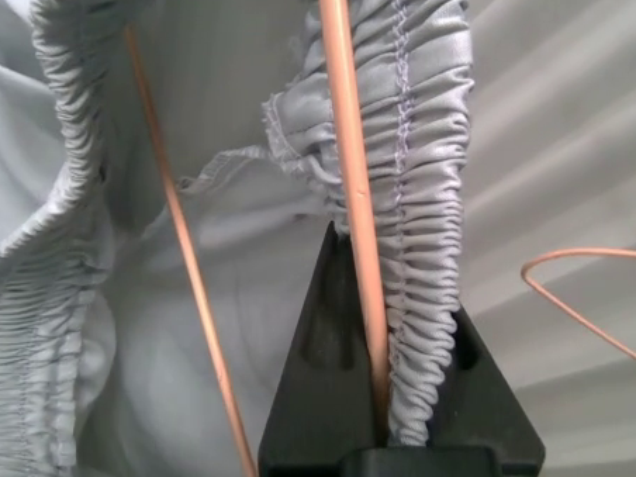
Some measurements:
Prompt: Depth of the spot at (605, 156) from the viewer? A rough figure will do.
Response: about 36 inches

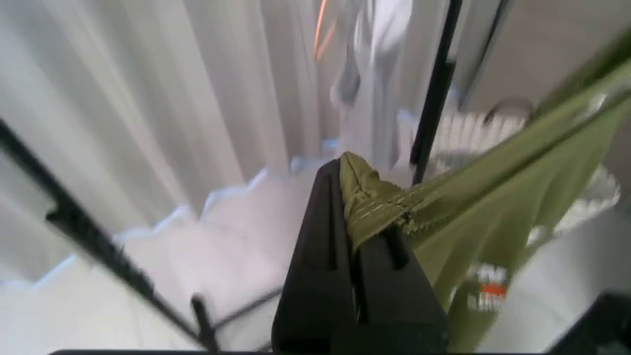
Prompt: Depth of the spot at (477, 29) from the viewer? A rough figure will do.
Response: about 61 inches

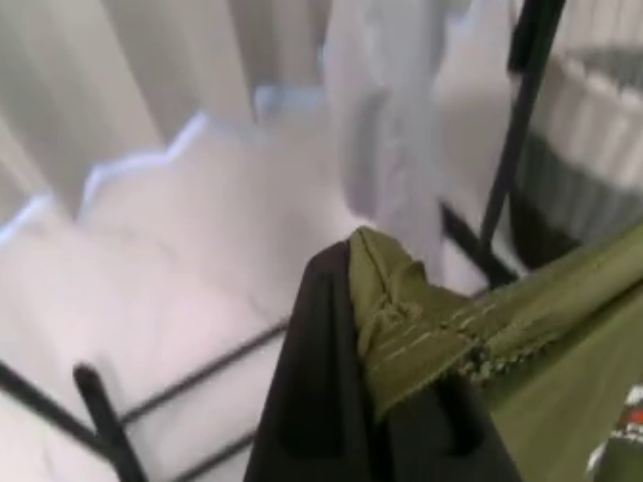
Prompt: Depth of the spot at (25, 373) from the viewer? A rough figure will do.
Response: about 42 inches

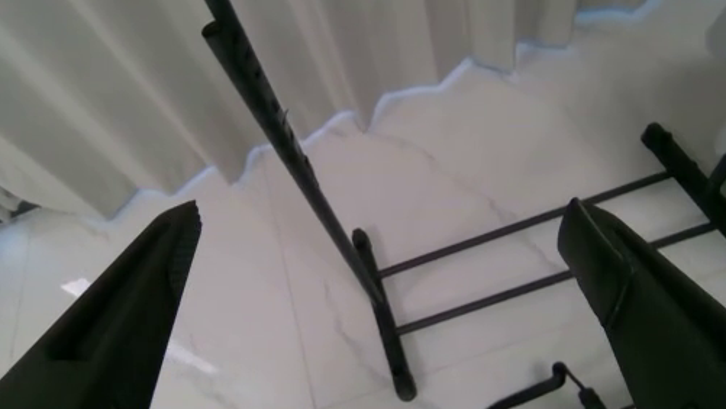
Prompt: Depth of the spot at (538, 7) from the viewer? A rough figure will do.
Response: about 49 inches

